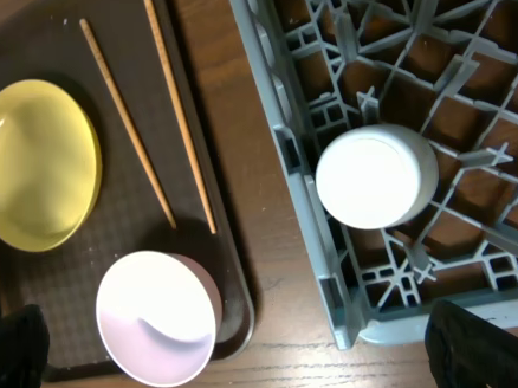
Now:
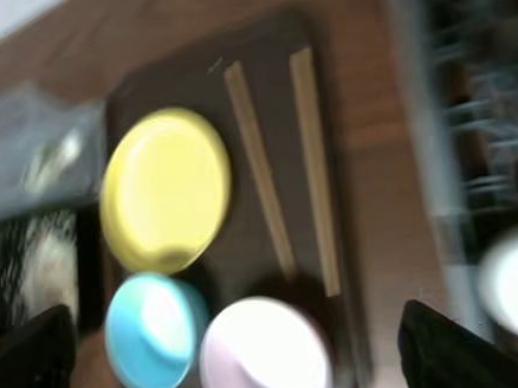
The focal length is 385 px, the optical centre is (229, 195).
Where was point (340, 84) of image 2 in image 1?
[189, 26]
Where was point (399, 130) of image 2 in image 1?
[249, 65]
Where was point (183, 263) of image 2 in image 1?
[68, 233]
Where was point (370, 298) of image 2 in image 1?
[246, 231]
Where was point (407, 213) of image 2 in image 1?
[267, 144]
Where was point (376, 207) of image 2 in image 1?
[239, 143]
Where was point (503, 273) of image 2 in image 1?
[324, 177]
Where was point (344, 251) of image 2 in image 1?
[217, 191]
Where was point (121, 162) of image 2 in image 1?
out of view
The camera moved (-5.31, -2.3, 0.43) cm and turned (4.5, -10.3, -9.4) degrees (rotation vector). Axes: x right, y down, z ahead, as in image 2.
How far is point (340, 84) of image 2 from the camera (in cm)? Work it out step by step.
In image 1: (189, 26)
Lens distortion: small
Without the rotation = (189, 26) rotated by (-4.5, 10.3, 9.4) degrees = (283, 62)
Shift in x = 283 - 340 = -57 px
Pixels from centre = 283 - 229 = 54 px
Depth = (focal length × move right - pixels from centre × move ahead) / shift = (385 × (-5.31) - 54 × 0.43) / (-57) = (-2044.35 - 23.22) / (-57) = -2067.57 / (-57) = 36.3 cm
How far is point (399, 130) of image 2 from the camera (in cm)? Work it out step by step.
In image 1: (249, 65)
Lens distortion: small
Without the rotation = (249, 65) rotated by (-4.5, 10.3, 9.4) degrees = (337, 105)
Shift in x = 337 - 399 = -62 px
Pixels from centre = 337 - 229 = 108 px
Depth = (focal length × move right - pixels from centre × move ahead) / shift = (385 × (-5.31) - 108 × 0.43) / (-62) = (-2044.35 - 46.44) / (-62) = -2090.79 / (-62) = 33.7 cm
